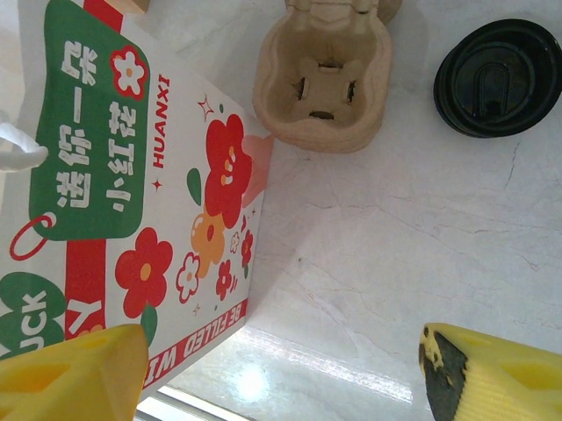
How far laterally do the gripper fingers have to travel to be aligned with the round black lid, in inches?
right by 7.3

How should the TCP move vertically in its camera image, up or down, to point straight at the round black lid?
up

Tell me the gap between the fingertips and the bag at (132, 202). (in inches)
4.5

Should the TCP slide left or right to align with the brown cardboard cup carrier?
right

